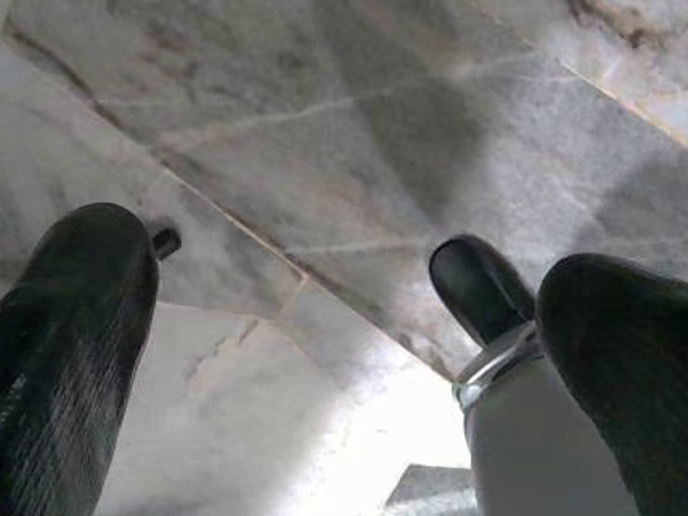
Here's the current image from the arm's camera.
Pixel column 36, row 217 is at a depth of 0.731 m.
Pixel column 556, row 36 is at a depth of 0.612 m.
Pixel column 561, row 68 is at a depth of 0.614 m.
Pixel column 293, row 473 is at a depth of 0.714 m.
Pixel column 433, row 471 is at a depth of 0.684 m.
